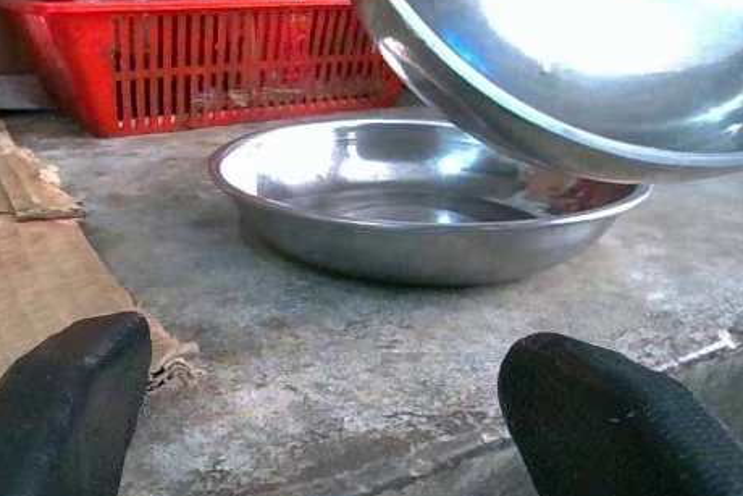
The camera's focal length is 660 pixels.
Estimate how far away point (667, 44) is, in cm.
17.7
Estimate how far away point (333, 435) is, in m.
0.148
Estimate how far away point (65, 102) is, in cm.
46.7
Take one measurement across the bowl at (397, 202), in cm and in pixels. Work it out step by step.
Physical size ≈ 12.8 cm
Opposite edges: (236, 202), (638, 202)
Apparent size = 638 - 236 = 402 px
